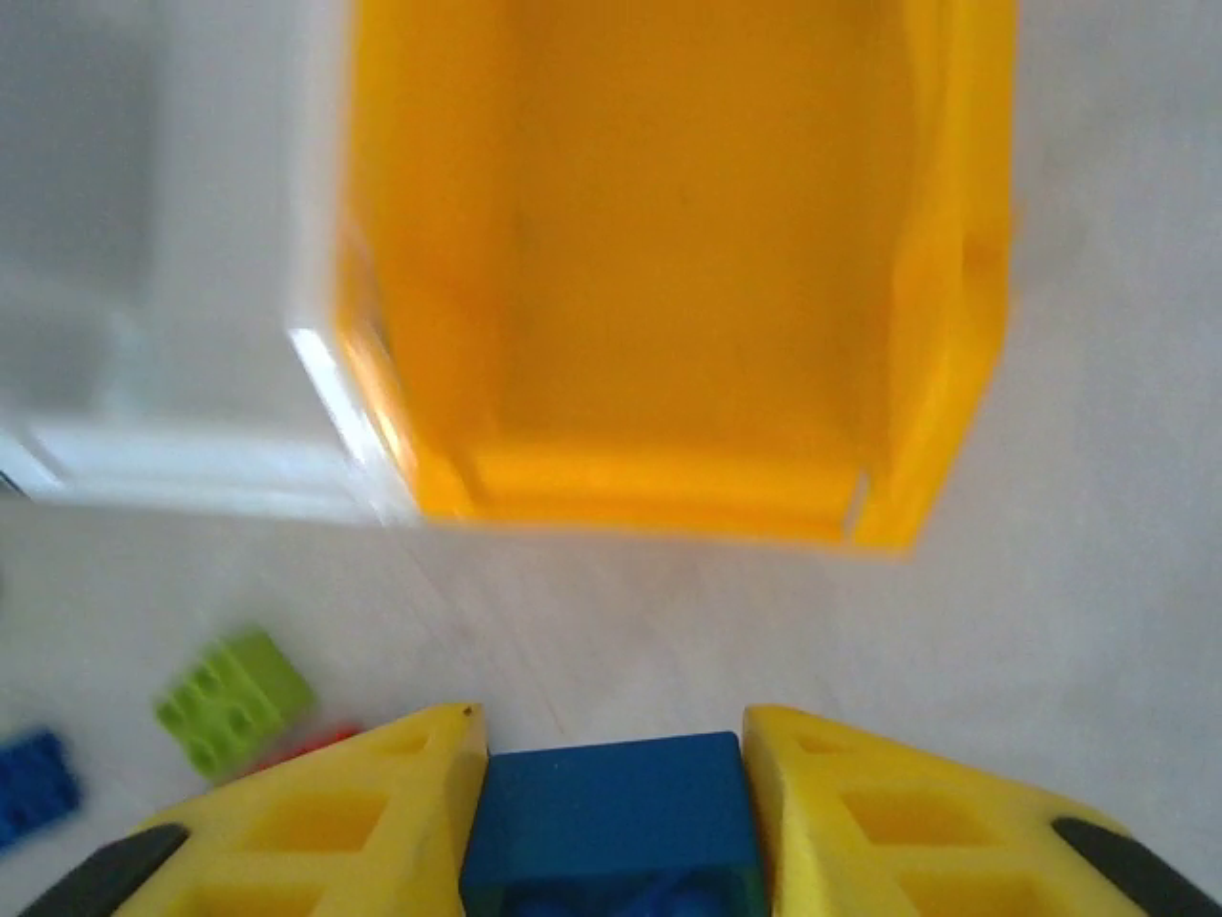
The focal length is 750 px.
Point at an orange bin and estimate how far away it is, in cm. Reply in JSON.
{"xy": [669, 488], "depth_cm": 17.3}
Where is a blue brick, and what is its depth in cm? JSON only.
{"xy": [608, 814], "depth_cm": 7.7}
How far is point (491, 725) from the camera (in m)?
0.221
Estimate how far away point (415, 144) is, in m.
0.152
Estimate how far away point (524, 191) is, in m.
0.210
